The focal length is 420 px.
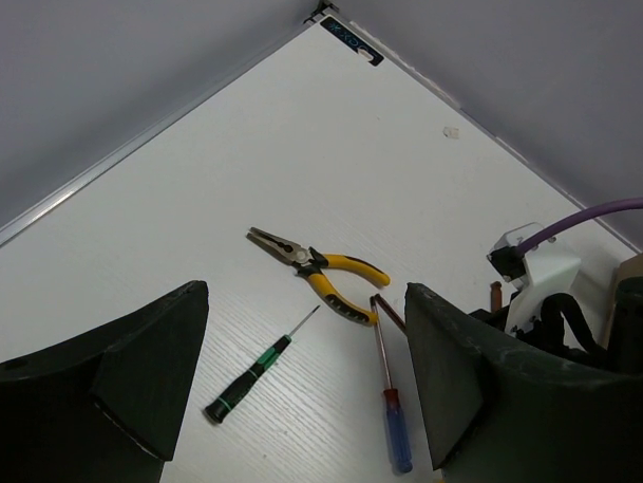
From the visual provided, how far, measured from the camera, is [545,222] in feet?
1.997

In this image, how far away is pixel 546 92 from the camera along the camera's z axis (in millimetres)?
608

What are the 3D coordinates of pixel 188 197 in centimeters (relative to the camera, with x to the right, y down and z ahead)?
(-14.1, -4.7, 43.9)

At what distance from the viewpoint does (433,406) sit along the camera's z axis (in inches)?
4.39

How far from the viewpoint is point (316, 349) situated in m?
0.410

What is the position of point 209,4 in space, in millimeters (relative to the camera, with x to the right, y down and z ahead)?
(-123, -260, 452)

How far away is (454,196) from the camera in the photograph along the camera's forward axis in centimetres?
57.2

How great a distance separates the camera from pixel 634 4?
19.35 inches

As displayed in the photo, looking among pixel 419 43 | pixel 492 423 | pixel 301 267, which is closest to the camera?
pixel 492 423

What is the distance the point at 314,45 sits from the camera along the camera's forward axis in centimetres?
61.6

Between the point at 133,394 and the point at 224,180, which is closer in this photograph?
the point at 133,394

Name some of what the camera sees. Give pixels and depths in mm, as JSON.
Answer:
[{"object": "blue-handled screwdriver", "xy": [391, 415], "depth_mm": 396}, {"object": "green-and-black screwdriver", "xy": [253, 370], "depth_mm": 373}]

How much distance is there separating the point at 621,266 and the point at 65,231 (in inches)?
28.29

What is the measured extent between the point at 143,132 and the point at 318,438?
36.6cm

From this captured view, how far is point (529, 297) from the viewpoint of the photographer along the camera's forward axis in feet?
0.957

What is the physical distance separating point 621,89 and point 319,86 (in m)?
0.407

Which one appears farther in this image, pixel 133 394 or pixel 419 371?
pixel 419 371

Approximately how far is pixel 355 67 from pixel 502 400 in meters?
0.626
